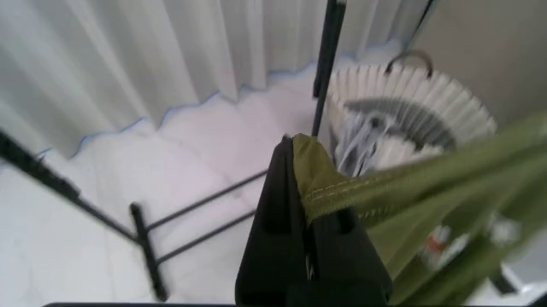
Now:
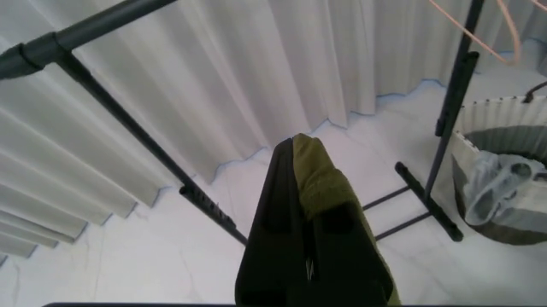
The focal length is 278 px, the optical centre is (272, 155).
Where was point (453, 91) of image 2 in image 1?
[326, 45]
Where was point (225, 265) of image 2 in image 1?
[83, 255]
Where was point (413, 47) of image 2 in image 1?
[301, 23]
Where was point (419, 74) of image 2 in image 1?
[307, 54]
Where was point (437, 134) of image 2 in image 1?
[314, 95]
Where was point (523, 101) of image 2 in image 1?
[385, 71]
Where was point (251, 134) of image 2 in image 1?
[127, 101]
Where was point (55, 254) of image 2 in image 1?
out of view
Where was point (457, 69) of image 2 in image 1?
[327, 17]
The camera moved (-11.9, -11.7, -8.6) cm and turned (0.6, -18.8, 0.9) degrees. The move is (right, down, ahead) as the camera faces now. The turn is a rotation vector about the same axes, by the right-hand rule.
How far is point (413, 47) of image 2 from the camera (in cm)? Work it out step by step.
Same point in image 1: (301, 23)
Lens distortion: small
With the camera's turn undone = (301, 23) rotated by (-0.6, 18.8, -0.9) degrees = (397, 13)
Disparity in y = 13 - 47 = -34 px
Pixels from centre = 13 - 155 = -142 px
Depth = (focal length * move down - pixels from centre * move ahead) / disparity = (278 * (-11.7) - (-142) * (-8.6)) / (-34) = (-3252.6 - 1221.2) / (-34) = -4473.8 / (-34) = 131.6 cm
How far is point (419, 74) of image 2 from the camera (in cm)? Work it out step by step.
Same point in image 1: (307, 54)
Lens distortion: small
With the camera's turn undone = (307, 54) rotated by (-0.6, 18.8, -0.9) degrees = (405, 46)
Disparity in y = 46 - 74 = -28 px
Pixels from centre = 46 - 155 = -109 px
Depth = (focal length * move down - pixels from centre * move ahead) / disparity = (278 * (-11.7) - (-109) * (-8.6)) / (-28) = (-3252.6 - 937.4) / (-28) = -4190 / (-28) = 149.6 cm
